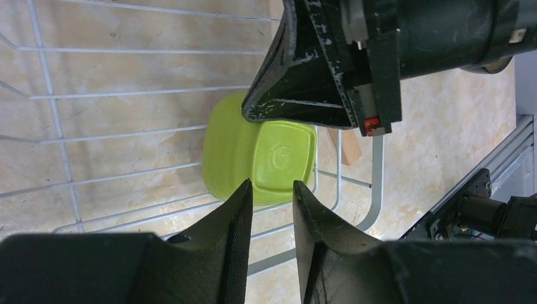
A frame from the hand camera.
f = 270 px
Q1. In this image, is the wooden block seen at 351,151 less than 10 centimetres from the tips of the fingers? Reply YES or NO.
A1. NO.

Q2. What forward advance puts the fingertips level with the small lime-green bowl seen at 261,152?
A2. 2 inches along the approach axis.

